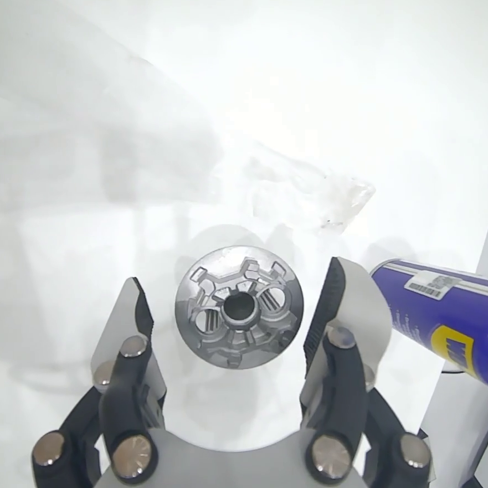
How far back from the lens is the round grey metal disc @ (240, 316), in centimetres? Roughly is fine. 11 centimetres, roughly.
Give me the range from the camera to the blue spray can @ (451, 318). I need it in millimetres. I'd say 116 millimetres.
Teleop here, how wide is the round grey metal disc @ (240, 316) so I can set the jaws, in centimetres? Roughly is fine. Approximately 5 centimetres.
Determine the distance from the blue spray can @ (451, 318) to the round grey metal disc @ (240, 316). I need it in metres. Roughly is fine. My estimate is 0.09 metres.
